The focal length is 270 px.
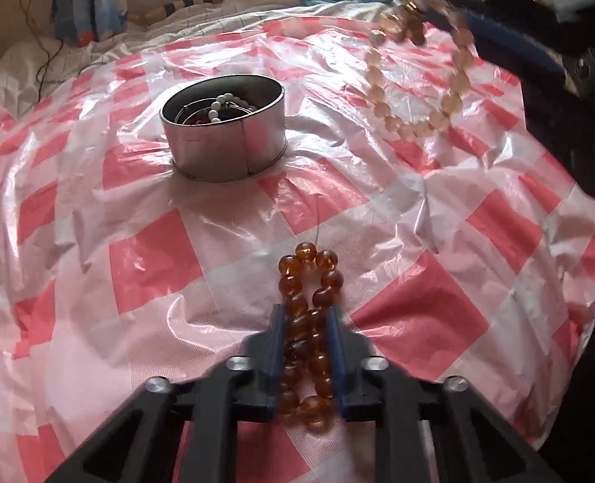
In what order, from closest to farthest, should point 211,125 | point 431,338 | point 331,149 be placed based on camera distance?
point 431,338
point 211,125
point 331,149

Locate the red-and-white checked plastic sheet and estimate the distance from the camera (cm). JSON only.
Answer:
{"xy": [132, 267], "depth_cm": 13.9}

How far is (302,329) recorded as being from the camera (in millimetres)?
112

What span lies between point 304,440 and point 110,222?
17.9 centimetres

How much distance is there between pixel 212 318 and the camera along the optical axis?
12.4 cm

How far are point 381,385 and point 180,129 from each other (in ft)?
0.58

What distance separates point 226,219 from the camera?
6.28 inches

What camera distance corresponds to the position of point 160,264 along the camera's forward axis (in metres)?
0.14

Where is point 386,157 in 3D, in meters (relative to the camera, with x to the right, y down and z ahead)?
(0.067, -0.064, 0.188)

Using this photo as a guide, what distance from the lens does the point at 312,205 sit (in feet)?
0.55

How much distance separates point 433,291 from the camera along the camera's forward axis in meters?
0.12

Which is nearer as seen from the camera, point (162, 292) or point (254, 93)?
point (162, 292)

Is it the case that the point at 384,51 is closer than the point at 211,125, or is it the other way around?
the point at 211,125

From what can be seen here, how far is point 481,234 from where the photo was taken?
0.492 feet

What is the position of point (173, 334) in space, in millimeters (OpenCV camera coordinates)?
(-61, 46, 116)

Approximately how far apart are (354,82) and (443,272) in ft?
0.88

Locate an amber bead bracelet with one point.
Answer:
[309,284]

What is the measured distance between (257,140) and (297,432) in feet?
0.57

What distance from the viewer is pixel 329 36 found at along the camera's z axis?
0.47 m

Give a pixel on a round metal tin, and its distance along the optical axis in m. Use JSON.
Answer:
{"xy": [224, 126], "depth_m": 0.153}
